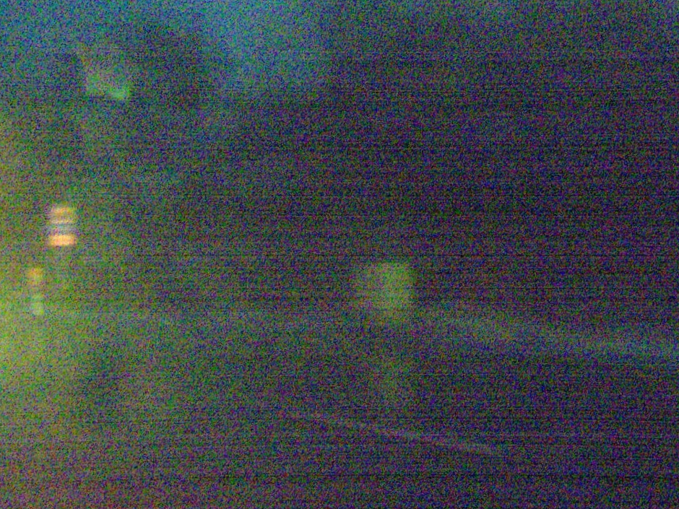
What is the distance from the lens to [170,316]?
24.8 metres

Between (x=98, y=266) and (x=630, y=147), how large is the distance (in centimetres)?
1956

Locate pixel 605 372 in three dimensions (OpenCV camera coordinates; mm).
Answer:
(3792, 1642, 9838)

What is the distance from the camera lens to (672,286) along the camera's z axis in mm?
13154

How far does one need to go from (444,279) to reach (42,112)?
23.2 metres

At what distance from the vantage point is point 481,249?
1845 cm

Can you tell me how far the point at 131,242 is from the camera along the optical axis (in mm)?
31143

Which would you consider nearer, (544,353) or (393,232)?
(544,353)

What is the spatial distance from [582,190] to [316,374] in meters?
9.08

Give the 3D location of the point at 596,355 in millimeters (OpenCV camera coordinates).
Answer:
(4545, 1739, 12263)

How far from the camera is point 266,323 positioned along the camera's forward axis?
20808mm

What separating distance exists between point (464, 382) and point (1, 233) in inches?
1134

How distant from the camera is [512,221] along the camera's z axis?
18626 mm

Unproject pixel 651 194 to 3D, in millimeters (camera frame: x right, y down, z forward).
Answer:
(6823, -1279, 15021)

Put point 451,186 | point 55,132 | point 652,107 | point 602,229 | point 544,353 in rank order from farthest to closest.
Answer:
point 55,132 > point 451,186 > point 602,229 > point 652,107 > point 544,353

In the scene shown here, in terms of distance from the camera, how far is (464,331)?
601 inches

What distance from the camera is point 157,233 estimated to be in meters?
28.6

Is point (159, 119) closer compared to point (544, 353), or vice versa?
point (544, 353)

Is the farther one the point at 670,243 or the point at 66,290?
the point at 66,290

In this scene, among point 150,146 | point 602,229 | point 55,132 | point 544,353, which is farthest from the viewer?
point 150,146

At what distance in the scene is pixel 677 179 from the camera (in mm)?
14466

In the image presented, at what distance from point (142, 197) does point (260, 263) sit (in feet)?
47.1

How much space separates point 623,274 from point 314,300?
8.86 metres
